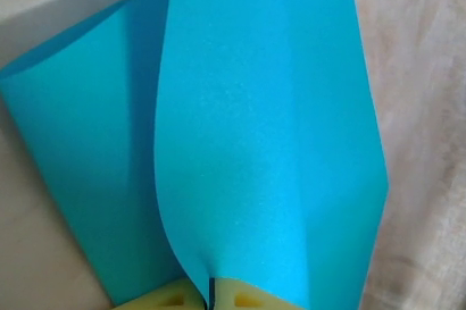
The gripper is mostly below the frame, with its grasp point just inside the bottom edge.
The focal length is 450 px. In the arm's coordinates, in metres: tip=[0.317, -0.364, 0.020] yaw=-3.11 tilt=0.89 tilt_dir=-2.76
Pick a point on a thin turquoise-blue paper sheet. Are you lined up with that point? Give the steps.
Thin turquoise-blue paper sheet: at (225, 73)
Spot straight below the gripper: (195, 295)
Offset right in the image: about -0.007 m, after correcting for the viewing angle (in raw pixels, the point is right of the landing spot)
Offset up in the image: about 0.047 m
Image right, in the arm's axes = (cos(yaw), sin(yaw)) = (cos(-3.11), sin(-3.11)) = (-1.000, -0.032)
Image up, in the arm's axes = (-sin(yaw), cos(yaw)) = (0.032, -1.000)
Move = offset right * image right + offset up * image up = -0.007 * (-1.000, -0.032) + 0.047 * (0.032, -1.000) = (0.009, -0.047) m
Goal = tip + move = (0.317, -0.364) + (0.009, -0.047) = (0.326, -0.411) m
Length of the move = sqrt(0.009^2 + (-0.047)^2) = 0.048 m
Lined up (within 0.02 m)? 0.048 >= 0.02, so no
